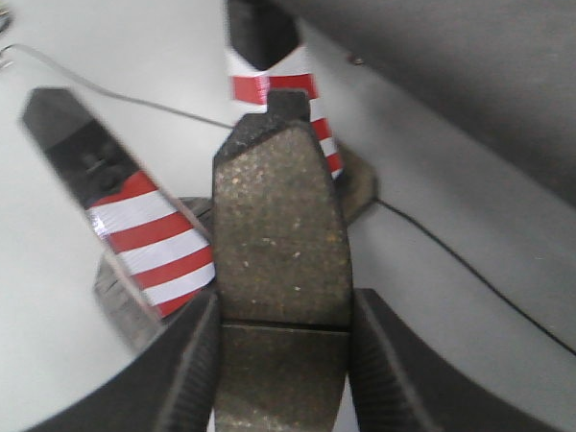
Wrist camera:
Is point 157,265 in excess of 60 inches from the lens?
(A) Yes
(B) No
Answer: B
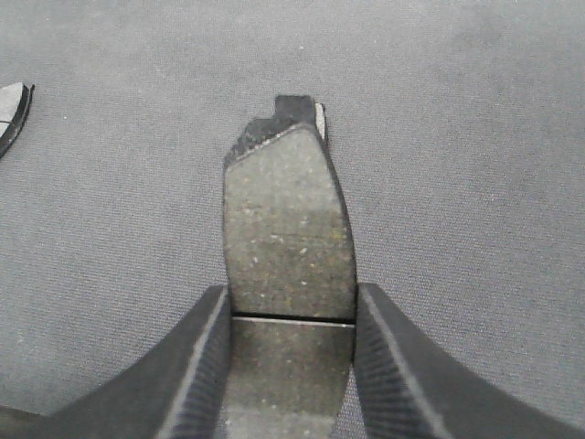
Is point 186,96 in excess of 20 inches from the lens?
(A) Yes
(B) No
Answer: B
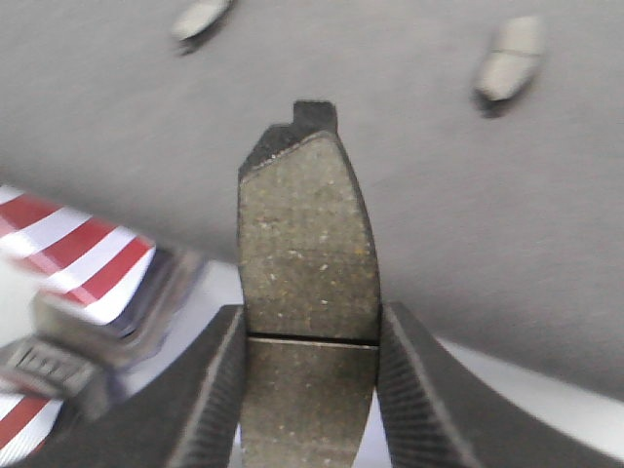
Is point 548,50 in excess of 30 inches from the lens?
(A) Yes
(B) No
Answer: B
